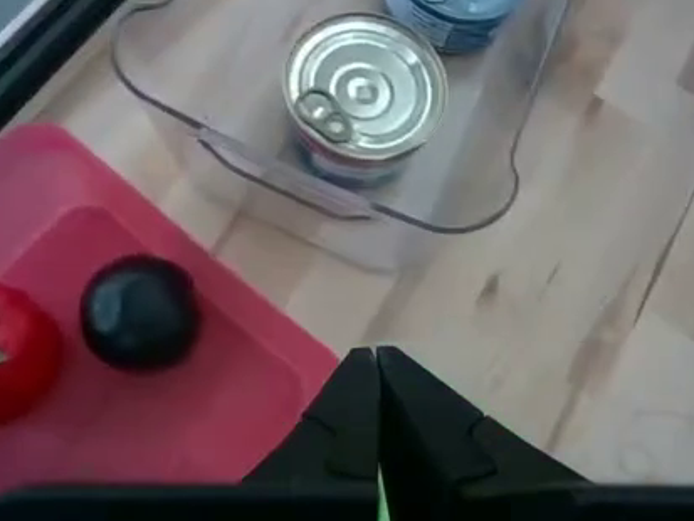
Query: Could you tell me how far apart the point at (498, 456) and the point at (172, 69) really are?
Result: 12.2 inches.
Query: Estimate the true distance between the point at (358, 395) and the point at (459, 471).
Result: 0.9 inches.
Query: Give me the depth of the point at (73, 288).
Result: 10.9 inches.
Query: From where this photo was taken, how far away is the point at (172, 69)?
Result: 12.5 inches.
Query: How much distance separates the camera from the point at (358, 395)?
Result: 3.2 inches.
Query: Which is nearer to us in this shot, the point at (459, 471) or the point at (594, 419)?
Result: The point at (459, 471).
